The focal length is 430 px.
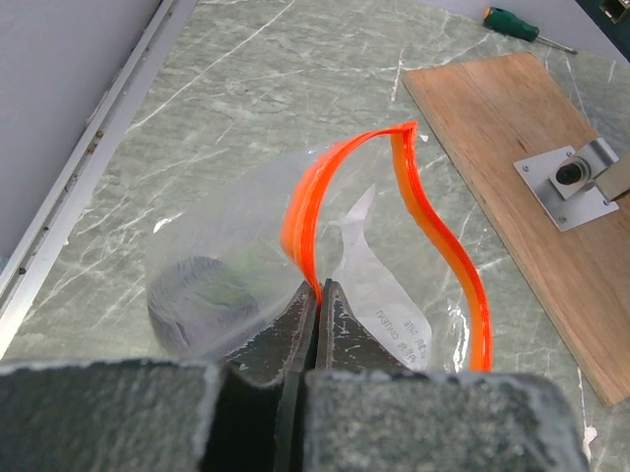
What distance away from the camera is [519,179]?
0.486 m

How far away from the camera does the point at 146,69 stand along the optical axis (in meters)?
0.516

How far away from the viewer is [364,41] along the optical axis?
57.9 cm

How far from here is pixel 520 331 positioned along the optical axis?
0.411m

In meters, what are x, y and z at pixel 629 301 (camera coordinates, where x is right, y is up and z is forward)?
(0.337, -0.070, 0.429)

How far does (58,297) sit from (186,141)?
0.643 feet

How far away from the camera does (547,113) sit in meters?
0.547

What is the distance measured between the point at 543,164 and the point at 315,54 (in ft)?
1.050

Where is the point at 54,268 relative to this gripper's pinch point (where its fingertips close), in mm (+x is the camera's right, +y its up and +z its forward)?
(-230, -11, 234)

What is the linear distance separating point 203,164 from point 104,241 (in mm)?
122

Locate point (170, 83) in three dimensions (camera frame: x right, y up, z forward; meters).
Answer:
(-0.164, 0.176, 0.498)

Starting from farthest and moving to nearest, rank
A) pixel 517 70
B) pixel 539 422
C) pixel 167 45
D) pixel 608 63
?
pixel 608 63, pixel 517 70, pixel 167 45, pixel 539 422

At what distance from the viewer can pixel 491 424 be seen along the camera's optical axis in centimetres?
3.0

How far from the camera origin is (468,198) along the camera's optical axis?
18.84 inches

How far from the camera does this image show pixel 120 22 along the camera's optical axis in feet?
1.706

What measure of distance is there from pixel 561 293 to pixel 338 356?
42.7 cm

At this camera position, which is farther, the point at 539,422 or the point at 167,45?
the point at 167,45

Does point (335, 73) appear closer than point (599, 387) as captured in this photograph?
No

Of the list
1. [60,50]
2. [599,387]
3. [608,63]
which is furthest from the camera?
[608,63]

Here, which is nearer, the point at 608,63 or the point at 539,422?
the point at 539,422

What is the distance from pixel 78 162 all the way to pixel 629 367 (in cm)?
59.6

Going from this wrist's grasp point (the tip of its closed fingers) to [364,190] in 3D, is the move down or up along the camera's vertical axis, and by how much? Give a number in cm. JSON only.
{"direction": "up", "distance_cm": 6.9}

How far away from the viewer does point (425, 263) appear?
43.3 cm

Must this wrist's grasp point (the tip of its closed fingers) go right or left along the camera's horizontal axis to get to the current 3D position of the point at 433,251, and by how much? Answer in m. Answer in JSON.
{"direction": "right", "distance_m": 0.122}

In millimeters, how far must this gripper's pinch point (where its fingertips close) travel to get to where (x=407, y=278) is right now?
288

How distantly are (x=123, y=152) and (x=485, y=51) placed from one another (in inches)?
20.05

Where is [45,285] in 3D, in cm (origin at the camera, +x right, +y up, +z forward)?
(-23.0, -4.3, 37.6)
